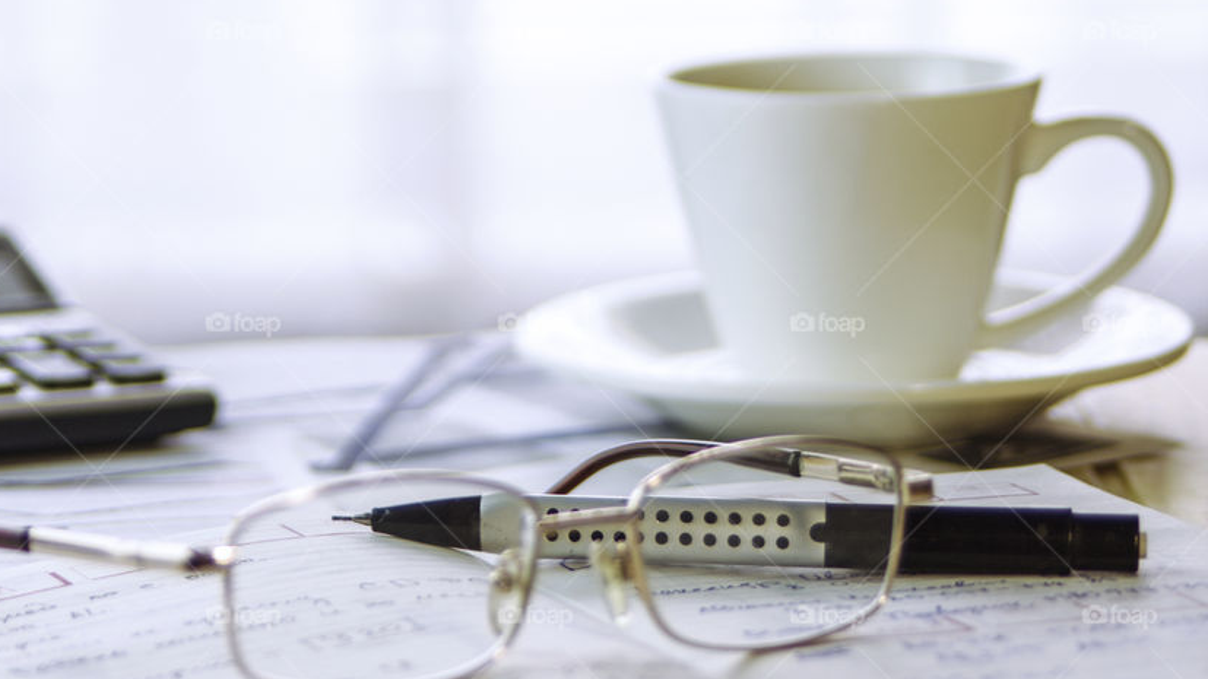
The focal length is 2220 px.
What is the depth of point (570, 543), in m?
0.386
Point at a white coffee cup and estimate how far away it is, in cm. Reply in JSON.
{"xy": [872, 206], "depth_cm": 45.6}
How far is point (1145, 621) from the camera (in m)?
0.357
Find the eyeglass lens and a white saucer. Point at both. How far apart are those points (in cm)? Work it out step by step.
Eyeglass lens: pixel (376, 590), depth ≈ 37.2 cm
White saucer: pixel (909, 413), depth ≈ 45.0 cm
Difference in the image plane ≈ 10.7 cm
Depth difference = 45.0 - 37.2 = 7.8 cm
Straight-line distance = √(difference in the image plane² + depth difference²) = √(10.7² + 7.8²) = 13.2 cm
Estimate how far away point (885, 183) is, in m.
0.453
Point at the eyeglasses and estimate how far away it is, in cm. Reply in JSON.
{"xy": [494, 539], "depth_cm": 38.7}
